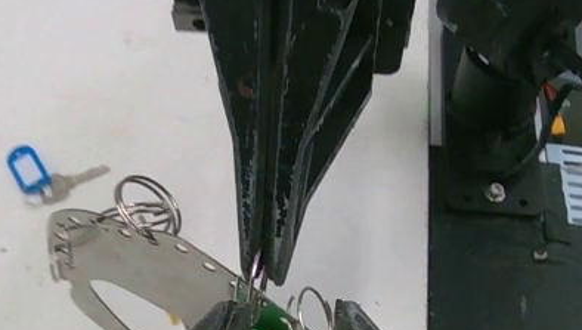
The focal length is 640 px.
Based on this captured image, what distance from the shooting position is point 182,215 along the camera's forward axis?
462 millimetres

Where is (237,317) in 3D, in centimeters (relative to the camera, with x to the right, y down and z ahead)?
(-1.1, 3.1, 12.8)

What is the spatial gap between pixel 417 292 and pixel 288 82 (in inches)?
11.30

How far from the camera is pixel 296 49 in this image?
166mm

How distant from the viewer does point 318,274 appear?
1.413 ft

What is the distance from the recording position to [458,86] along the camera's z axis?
0.486m

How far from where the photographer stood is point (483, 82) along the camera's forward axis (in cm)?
45.9

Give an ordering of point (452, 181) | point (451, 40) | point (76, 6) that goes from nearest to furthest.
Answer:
point (452, 181) → point (451, 40) → point (76, 6)

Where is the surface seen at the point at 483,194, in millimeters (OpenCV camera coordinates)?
(140, 22, 464)

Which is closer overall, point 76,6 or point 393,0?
point 393,0

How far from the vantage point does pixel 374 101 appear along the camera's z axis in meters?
0.528

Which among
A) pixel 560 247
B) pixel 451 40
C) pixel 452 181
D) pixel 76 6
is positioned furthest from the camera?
pixel 76 6

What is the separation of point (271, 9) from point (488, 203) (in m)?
0.336

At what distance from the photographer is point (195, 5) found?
0.220 meters

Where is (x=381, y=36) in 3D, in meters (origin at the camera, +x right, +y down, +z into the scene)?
(0.029, -0.040, 0.209)

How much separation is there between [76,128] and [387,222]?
0.838 ft

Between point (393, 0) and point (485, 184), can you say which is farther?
point (485, 184)

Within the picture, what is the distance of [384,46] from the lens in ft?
0.700

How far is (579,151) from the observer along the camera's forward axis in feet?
1.626

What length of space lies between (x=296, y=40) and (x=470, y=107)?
34.3 centimetres

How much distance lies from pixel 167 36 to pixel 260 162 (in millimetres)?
428

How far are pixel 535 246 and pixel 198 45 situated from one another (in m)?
0.322

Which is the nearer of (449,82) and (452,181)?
(452,181)
